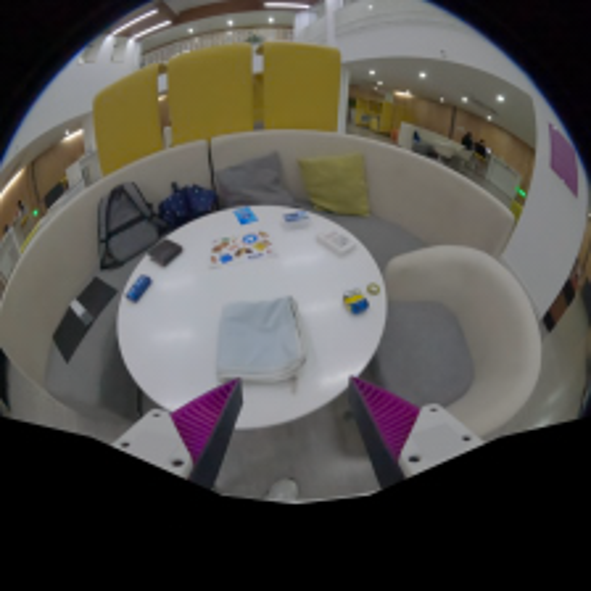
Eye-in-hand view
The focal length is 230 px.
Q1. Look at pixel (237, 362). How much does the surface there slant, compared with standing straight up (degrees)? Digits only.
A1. 89

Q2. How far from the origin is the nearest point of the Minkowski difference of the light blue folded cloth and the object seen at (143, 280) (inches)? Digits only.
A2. 11.0

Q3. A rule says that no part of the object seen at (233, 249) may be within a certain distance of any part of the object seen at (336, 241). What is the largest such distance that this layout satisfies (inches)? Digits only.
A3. 5.8

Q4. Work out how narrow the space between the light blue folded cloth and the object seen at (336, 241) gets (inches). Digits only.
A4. 9.4

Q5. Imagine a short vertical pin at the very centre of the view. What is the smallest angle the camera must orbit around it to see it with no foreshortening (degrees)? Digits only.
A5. 51

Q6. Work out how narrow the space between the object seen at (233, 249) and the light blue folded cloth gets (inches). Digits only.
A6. 6.6

